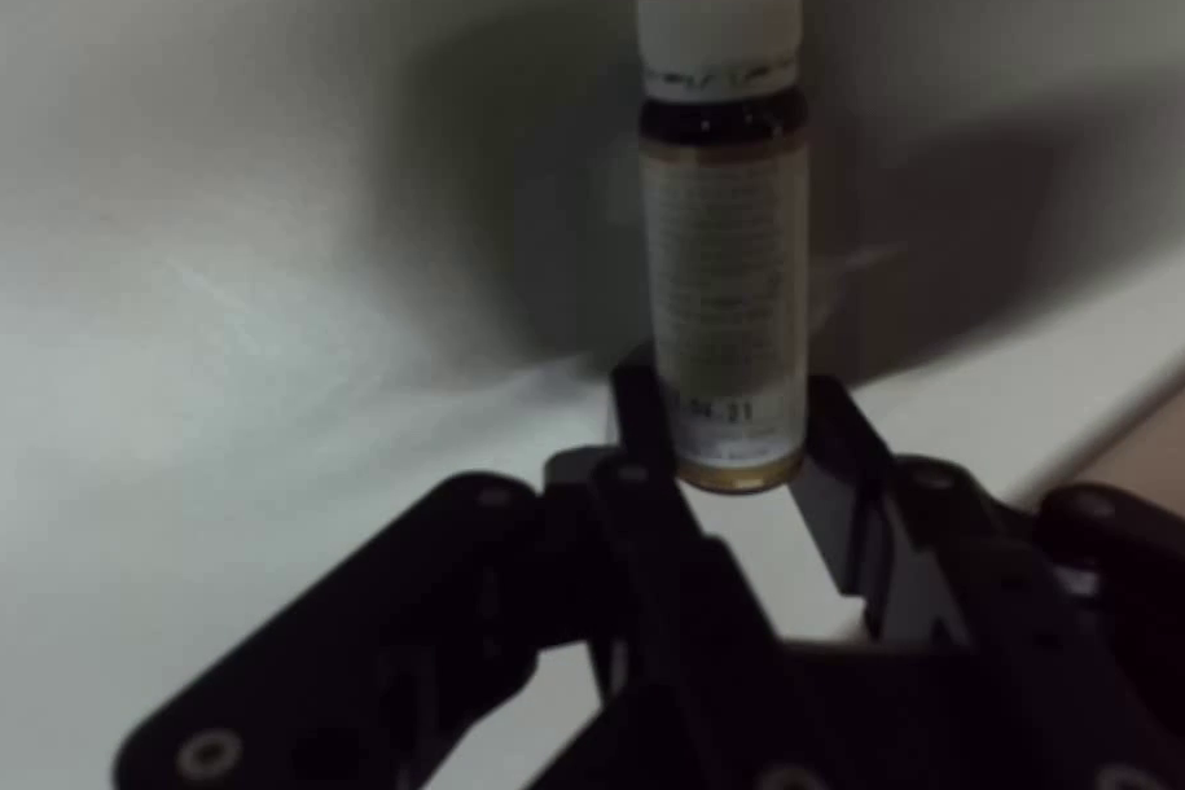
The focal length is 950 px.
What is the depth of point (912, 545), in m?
0.11
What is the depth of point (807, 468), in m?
0.16
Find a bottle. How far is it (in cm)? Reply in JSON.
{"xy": [723, 272], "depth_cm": 13.5}
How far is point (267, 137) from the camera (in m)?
0.14
